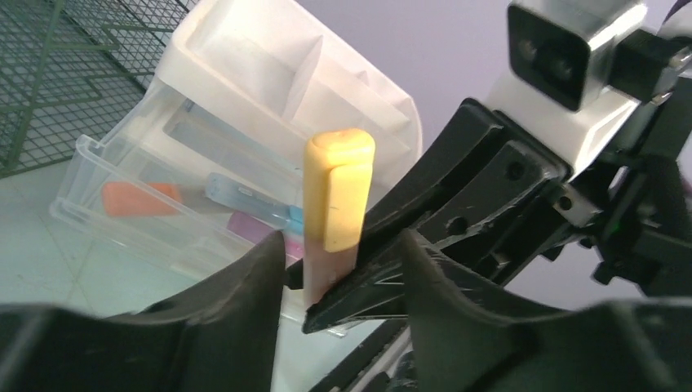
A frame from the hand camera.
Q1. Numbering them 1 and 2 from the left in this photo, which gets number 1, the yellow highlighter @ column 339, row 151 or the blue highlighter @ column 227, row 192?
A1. the blue highlighter

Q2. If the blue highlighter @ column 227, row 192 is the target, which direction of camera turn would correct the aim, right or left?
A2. left

